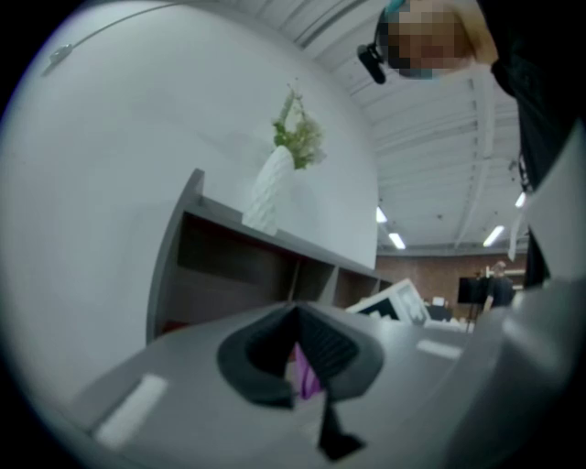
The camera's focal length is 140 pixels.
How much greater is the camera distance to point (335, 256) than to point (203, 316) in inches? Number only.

10.3

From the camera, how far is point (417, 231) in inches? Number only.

127.3

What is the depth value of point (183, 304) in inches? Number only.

8.5

